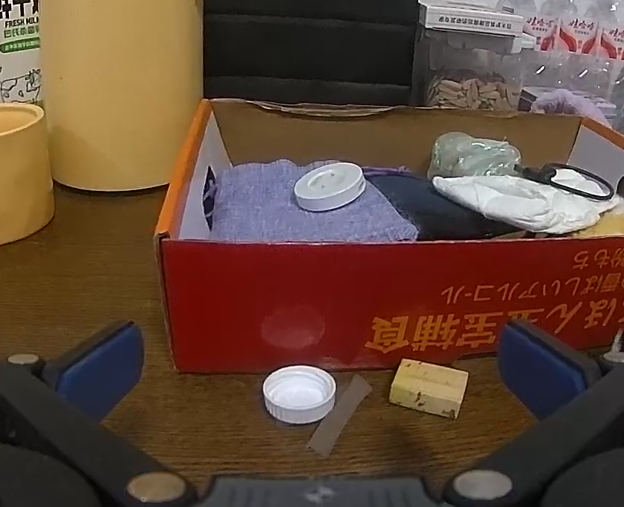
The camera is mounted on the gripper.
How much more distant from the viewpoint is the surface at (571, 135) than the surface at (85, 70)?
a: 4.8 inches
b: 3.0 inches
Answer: b
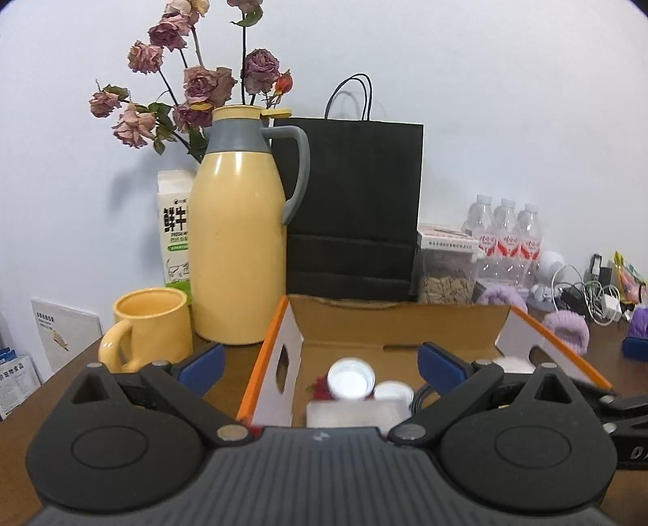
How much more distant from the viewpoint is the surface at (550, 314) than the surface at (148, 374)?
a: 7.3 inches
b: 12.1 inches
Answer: b
